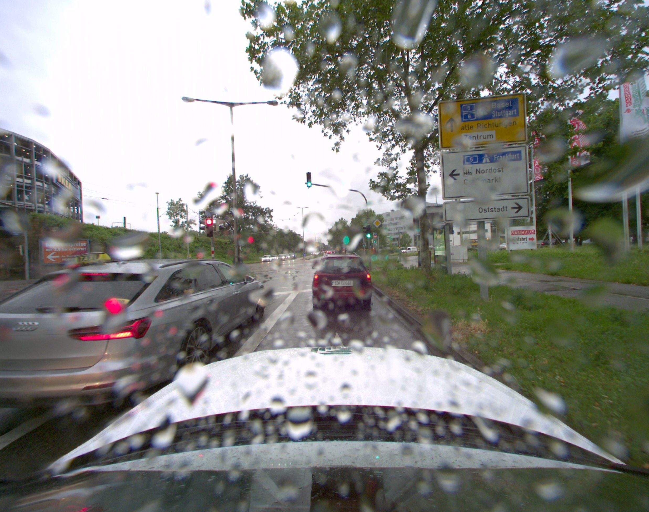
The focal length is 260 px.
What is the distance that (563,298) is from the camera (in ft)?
19.6

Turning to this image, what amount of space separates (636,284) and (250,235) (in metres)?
56.7

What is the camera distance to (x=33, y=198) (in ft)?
186

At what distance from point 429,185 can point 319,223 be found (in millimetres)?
2917

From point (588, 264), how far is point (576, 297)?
7783 mm

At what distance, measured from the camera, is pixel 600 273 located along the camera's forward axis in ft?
30.8

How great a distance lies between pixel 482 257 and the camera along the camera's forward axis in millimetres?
20170

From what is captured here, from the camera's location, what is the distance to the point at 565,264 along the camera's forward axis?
12.3m

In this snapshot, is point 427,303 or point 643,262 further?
point 643,262

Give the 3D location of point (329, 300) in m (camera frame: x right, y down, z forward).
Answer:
(0.14, 1.18, 6.82)

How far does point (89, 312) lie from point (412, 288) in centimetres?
770

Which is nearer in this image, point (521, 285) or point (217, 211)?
point (521, 285)

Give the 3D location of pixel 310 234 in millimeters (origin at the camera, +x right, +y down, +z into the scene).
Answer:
(-351, -553, 6582)

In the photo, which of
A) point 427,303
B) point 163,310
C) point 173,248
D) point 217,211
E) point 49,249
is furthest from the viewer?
point 217,211

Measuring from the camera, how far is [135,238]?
122 feet

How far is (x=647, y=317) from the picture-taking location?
4.30m

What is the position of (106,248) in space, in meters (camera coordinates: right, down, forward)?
(-26.35, -0.88, 31.25)

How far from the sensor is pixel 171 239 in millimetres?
50166

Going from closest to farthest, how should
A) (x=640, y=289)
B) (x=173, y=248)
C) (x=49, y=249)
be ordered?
(x=640, y=289)
(x=49, y=249)
(x=173, y=248)

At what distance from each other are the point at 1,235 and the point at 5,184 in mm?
42300

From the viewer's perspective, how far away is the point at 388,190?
33.2 feet

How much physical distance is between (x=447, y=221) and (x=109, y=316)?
6.38 meters

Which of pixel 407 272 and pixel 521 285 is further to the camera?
pixel 407 272
